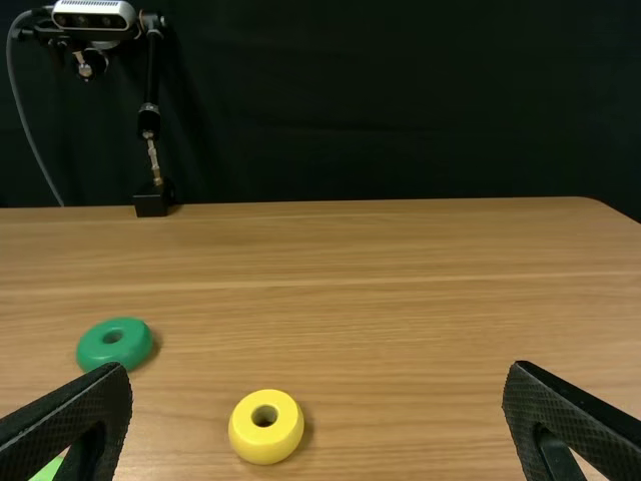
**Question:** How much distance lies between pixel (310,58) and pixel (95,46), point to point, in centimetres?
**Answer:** approximately 32.1 centimetres

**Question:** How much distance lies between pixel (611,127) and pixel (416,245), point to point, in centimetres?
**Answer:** approximately 48.4 centimetres

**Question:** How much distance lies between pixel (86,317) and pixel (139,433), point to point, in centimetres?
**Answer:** approximately 16.4 centimetres

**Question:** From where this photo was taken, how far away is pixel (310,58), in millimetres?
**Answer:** approximately 644 millimetres

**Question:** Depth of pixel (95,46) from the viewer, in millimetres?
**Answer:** approximately 471 millimetres

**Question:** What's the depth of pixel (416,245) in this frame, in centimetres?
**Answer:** approximately 49.8 centimetres

